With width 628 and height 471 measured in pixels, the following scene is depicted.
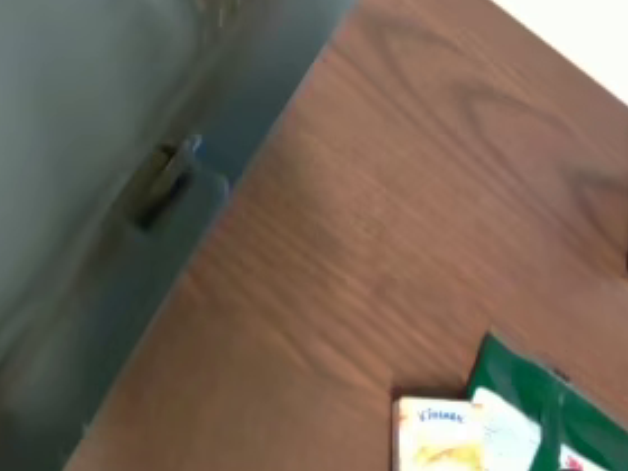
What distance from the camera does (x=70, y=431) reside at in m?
0.117

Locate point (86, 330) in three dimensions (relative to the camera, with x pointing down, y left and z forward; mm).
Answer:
(17, 40, 123)

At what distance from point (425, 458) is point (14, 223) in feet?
0.867

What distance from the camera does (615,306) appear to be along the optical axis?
56.6 centimetres

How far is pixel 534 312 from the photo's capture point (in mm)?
531

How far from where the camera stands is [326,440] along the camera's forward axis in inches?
17.09

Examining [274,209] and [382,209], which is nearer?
[274,209]

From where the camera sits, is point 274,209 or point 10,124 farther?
point 274,209

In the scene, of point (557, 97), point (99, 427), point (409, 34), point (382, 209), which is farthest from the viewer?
point (557, 97)

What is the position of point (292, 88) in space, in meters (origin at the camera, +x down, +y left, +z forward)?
(-0.033, 0.005, 0.164)

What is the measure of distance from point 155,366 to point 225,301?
58 millimetres

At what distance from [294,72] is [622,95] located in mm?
547

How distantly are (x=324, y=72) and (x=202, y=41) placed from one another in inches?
4.09

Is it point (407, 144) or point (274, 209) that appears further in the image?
point (407, 144)

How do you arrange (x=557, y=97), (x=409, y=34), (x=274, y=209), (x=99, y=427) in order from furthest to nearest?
(x=557, y=97) → (x=409, y=34) → (x=274, y=209) → (x=99, y=427)

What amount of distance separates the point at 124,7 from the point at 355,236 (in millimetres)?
204

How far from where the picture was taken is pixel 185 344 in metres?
0.414

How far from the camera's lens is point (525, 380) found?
504mm

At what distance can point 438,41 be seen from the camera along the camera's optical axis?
22.51 inches

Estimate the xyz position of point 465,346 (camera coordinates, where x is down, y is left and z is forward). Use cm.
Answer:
(7.4, -10.0, 49.7)

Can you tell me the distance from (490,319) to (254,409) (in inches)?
7.29

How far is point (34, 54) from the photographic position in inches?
15.82

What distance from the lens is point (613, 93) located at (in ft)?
2.092
